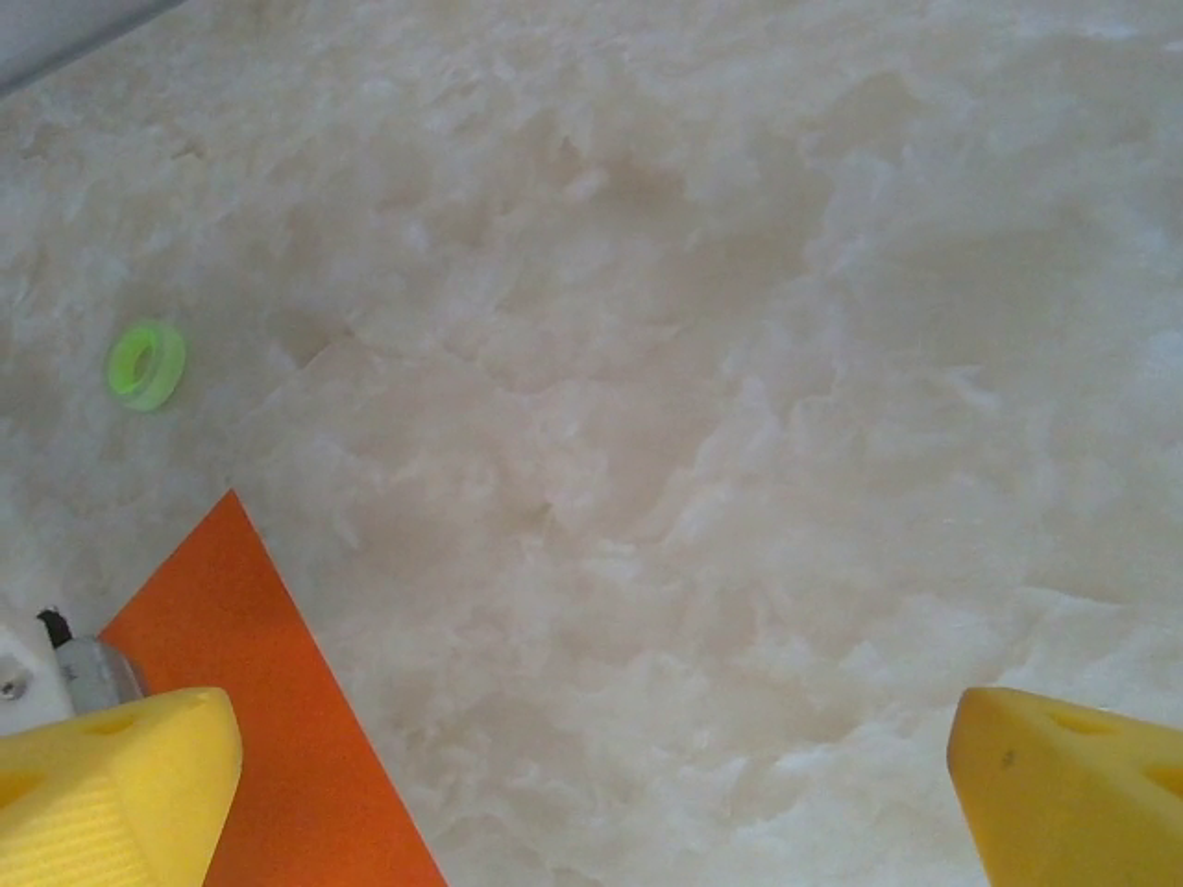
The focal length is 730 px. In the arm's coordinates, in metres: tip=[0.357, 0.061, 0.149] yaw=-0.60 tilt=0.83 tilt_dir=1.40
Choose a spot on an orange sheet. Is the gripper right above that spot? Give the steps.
Orange sheet: pixel (318, 817)
Spot straight below the gripper: (788, 691)
Gap right in the image ≈ -0.175 m
Gap up in the image ≈ -0.047 m
Image right, in the arm's axes = (cos(yaw), sin(yaw)) = (cos(-0.60), sin(-0.60)) = (0.825, -0.565)
Image up, in the arm's axes = (-sin(yaw), cos(yaw)) = (0.565, 0.825)
Move = gap right * image right + gap up * image up = -0.175 * (0.825, -0.565) + (-0.047) * (0.565, 0.825) = (-0.171, 0.060) m
Target = tip + move = (0.357, 0.061) + (-0.171, 0.060) = (0.186, 0.121) m
Distance to move = sqrt((-0.171)^2 + 0.060^2) = 0.181 m
Lined up (within 0.02 m)? 0.181 >= 0.02, so no
